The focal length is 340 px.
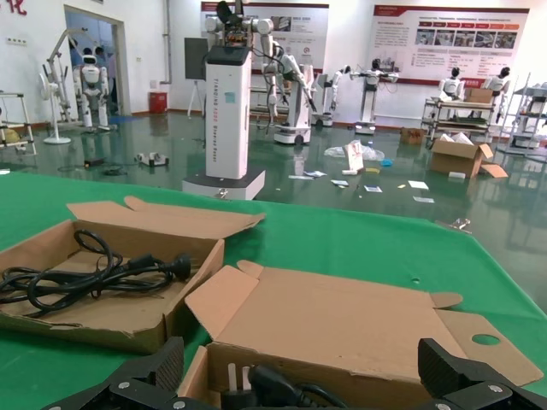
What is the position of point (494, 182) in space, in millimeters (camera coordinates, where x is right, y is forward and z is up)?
(2637, 3993, 298)

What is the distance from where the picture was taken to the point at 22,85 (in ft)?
15.969

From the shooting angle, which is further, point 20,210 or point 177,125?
point 177,125

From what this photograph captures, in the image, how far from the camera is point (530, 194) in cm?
362.0

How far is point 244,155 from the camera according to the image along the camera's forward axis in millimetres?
2684

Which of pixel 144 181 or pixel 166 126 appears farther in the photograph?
pixel 166 126

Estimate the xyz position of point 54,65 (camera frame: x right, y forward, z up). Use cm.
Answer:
(-346.0, 518.1, 222.2)

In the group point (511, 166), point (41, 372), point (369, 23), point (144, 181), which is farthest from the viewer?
point (369, 23)

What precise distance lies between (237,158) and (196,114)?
5423 mm

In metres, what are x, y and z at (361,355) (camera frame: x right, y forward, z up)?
(0.078, 0.302, -0.135)

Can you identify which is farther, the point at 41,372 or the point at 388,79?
the point at 388,79

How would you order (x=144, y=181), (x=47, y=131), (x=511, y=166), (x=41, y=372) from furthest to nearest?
(x=47, y=131), (x=511, y=166), (x=144, y=181), (x=41, y=372)

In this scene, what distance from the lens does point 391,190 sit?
3.485 m

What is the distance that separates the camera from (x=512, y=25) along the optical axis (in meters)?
5.610

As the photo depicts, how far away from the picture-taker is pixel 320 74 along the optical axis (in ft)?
20.498

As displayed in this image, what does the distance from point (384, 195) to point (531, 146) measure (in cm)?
378.1

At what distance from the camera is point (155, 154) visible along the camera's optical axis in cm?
429.0

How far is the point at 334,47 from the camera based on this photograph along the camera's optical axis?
6223mm

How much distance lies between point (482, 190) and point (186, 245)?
157.15 inches

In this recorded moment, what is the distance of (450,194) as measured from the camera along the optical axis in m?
3.442

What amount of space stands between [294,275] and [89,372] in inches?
10.46

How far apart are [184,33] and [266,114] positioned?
255.1 cm

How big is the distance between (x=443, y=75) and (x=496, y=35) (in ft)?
3.265
